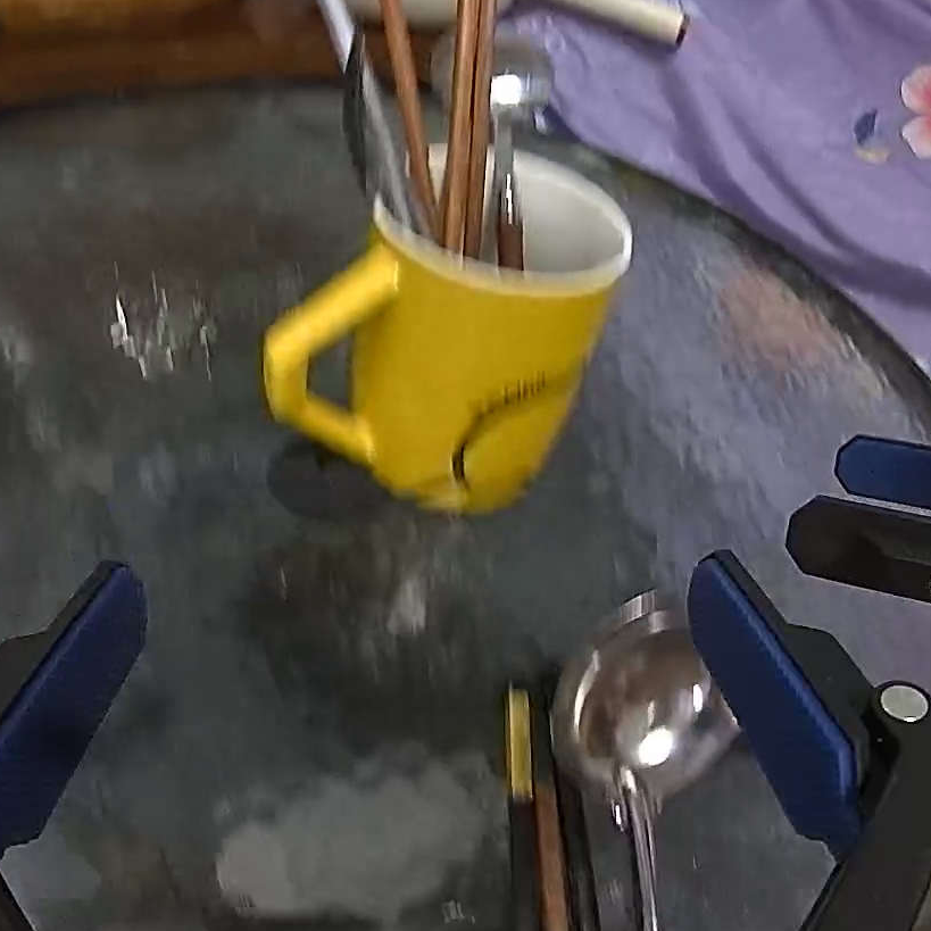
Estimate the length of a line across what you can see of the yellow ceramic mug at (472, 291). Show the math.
True size ≈ 12.9 cm
Edge pixels: (363, 465), (553, 163)
Size in the image = √((553 − 363)² + (465 − 163)²) = 357 px
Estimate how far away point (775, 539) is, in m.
0.265
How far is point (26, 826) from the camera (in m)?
0.061
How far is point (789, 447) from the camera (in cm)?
30.9
